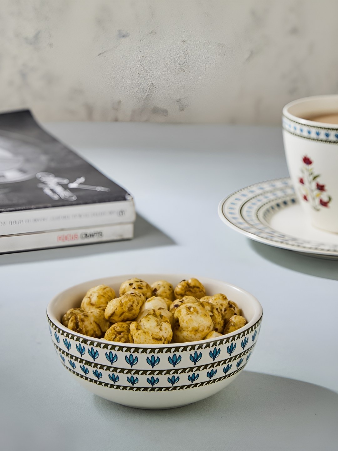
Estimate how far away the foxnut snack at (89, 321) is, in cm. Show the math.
Endpoints: (67, 323), (109, 324)
Actual span ≈ 2.5 cm
Span in pixels = √((109 − 67)² + (324 − 323)²) = 42 px
Focal length ≈ 1220 px
Depth = focal length × actual span / span in pixels = 1220 × 2.5 / 42 = 72.6 cm
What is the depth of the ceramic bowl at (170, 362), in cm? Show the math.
Endpoints: (46, 316), (261, 324)
Actual span ≈ 12.0 cm
Span in pixels = √((261 − 46)² + (324 − 316)²) = 215 px
Depth = focal length × actual span / span in pixels = 1220 × 12.0 / 215 = 68.1 cm
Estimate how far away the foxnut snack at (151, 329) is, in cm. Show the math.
Endpoints: (129, 326), (171, 326)
Actual span ≈ 2.3 cm
Span in pixels = 171 − 129 = 42 px
Depth = focal length × actual span / span in pixels = 1220 × 2.3 / 42 = 66.8 cm
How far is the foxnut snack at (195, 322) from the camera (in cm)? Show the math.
Endpoints: (173, 328), (213, 328)
Actual span ≈ 2.3 cm
Span in pixels = 213 − 173 = 40 px
Depth = focal length × actual span / span in pixels = 1220 × 2.3 / 40 = 70.2 cm
